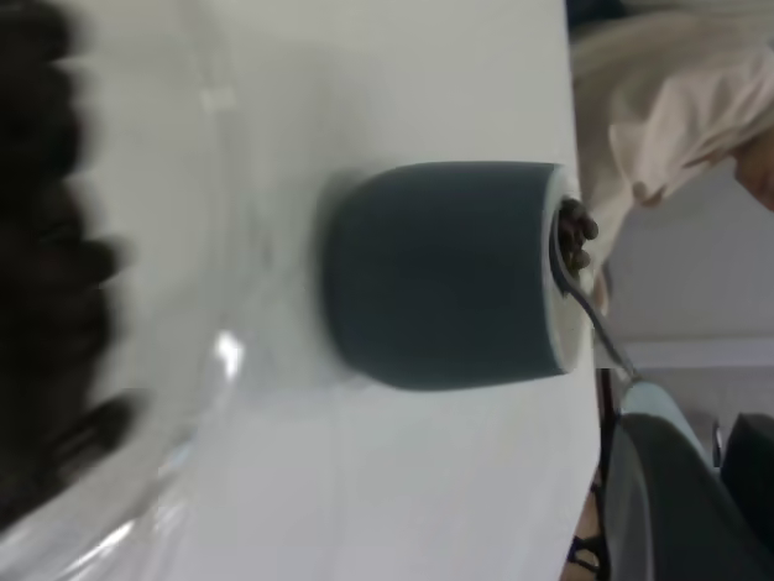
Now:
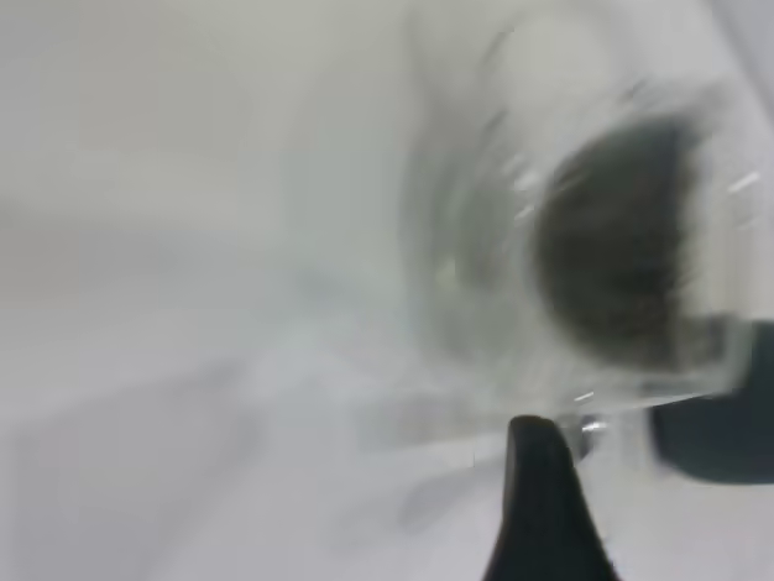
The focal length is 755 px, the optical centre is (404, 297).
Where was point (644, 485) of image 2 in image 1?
[328, 416]
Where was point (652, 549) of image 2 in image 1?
[352, 487]
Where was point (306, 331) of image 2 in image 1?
out of view
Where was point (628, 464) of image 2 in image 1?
[290, 405]
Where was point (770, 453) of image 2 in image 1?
[472, 361]
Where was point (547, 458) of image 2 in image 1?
on the gripper
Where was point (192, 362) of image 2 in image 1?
out of view
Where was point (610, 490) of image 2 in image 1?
[252, 460]
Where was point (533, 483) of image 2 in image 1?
on the gripper
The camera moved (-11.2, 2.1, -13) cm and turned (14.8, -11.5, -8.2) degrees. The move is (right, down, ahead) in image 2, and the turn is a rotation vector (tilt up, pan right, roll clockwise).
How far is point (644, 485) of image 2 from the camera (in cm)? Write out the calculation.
Match in image 1: (328, 416)
Lens distortion: small
Corrected for the turn = (328, 416) rotated by (-14.8, 11.5, 8.2) degrees = (448, 627)
Parallax in x = 448 - 644 = -196 px
Pixels from centre = 448 - 404 = 44 px
Depth = (focal length * move right - pixels from centre * move ahead) / parallax = (755 * (-11.2) - 44 * (-13)) / (-196) = (-8456 - (-572)) / (-196) = -7884 / (-196) = 40.2 cm
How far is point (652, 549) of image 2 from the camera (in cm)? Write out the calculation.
Match in image 1: (352, 487)
Lens distortion: small
Corrected for the turn = (352, 487) rotated by (-14.8, 11.5, 8.2) degrees = (462, 716)
Parallax in x = 462 - 652 = -190 px
Pixels from centre = 462 - 404 = 58 px
Depth = (focal length * move right - pixels from centre * move ahead) / parallax = (755 * (-11.2) - 58 * (-13)) / (-190) = (-8456 - (-754)) / (-190) = -7702 / (-190) = 40.5 cm
